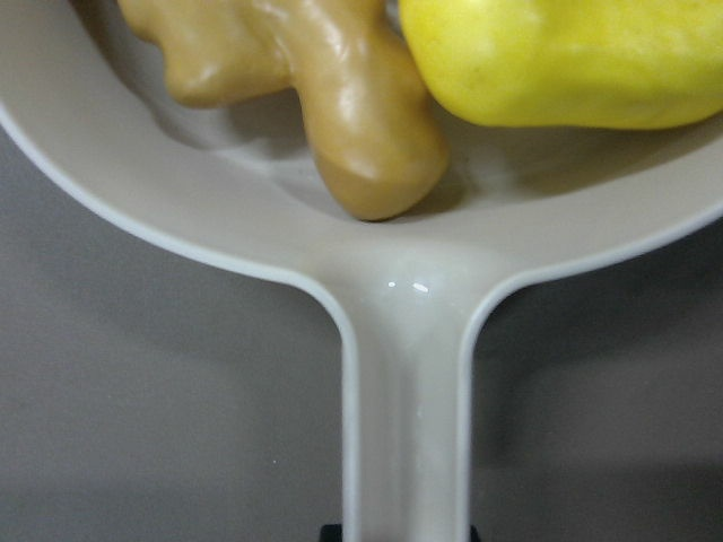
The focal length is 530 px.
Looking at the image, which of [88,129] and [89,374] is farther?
[89,374]

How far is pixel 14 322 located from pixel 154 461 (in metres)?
0.066

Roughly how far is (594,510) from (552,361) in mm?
60

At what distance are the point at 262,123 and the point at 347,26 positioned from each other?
0.054 meters

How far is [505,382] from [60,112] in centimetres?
16.4

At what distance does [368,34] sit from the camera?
0.420ft

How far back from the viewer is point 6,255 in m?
0.173

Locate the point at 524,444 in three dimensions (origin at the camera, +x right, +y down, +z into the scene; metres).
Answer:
(0.060, 0.063, 0.194)

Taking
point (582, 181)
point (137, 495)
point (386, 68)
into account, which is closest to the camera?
point (386, 68)

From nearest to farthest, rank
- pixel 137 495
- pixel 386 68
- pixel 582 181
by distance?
pixel 386 68 < pixel 582 181 < pixel 137 495

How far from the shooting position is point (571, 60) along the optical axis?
112 millimetres

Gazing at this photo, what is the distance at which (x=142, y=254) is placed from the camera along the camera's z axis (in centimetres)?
17.7

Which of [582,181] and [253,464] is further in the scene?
[253,464]

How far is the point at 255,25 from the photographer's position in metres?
0.132

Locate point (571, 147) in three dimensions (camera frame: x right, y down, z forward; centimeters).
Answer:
(6.8, -4.1, 17.0)

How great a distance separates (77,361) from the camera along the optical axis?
176mm

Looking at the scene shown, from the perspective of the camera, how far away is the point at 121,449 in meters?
0.179

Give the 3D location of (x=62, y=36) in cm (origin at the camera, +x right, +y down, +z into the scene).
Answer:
(-8.7, -6.9, 15.2)

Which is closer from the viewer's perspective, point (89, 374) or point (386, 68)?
point (386, 68)

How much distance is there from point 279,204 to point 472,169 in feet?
0.208

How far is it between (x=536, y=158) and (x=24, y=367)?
18.3 centimetres

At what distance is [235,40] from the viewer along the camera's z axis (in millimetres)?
133

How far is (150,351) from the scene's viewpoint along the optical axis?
17.9 centimetres
